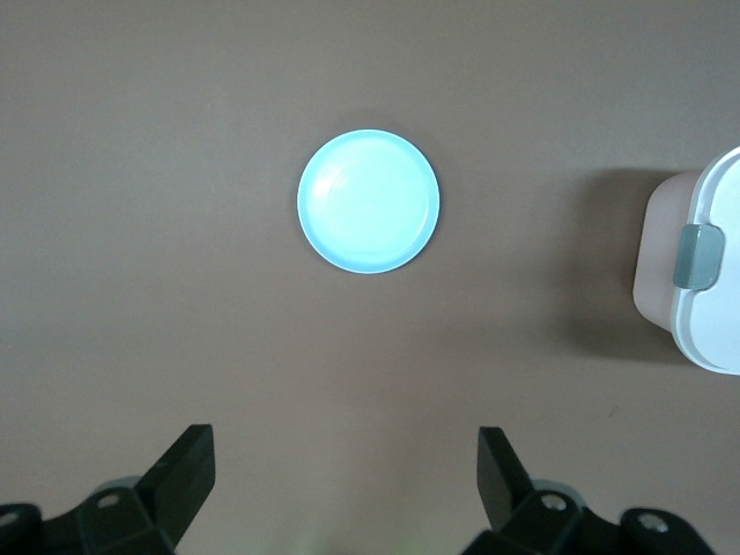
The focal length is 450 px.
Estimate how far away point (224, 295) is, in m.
0.630
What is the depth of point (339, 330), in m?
0.631
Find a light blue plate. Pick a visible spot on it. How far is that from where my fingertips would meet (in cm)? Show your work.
Where the fingertips would meet: pixel (345, 451), depth ≈ 16.4 cm
Light blue plate: pixel (368, 191), depth ≈ 59.2 cm
Forward = object depth - fingertip depth = 59.2 - 16.4 = 42.8 cm
Right of the fingertips ≈ 0.3 cm
Down from the fingertips ≈ -18.2 cm
Straight-line distance = √(forward² + right² + down²) = √(42.8² + 0.3² + (-18.2)²) = 46.5 cm
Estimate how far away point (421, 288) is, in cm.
61.7
